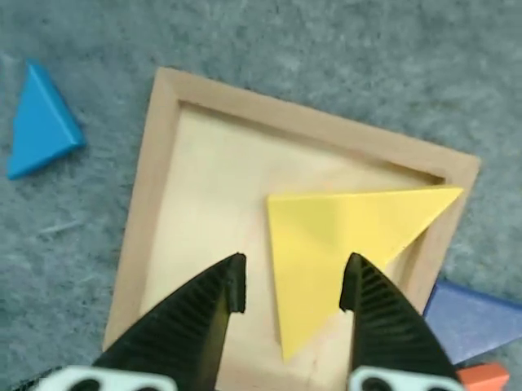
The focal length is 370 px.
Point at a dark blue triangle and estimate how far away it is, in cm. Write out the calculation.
Position in the image: (471, 322)
Edges: (461, 361), (482, 293)
Apparent span = sqrt((482 - 461)^2 + (361 - 293)^2) = 71 px
Actual span ≈ 2.9 cm
Distance = focal length * actual span / apparent span = 370 * 2.9 / 71 = 15.1 cm
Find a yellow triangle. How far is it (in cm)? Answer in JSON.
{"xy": [316, 228], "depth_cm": 14.1}
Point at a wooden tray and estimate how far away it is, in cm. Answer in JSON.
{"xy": [223, 146], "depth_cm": 14.5}
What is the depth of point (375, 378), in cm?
7.3
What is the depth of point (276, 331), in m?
0.157
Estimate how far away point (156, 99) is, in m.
0.139
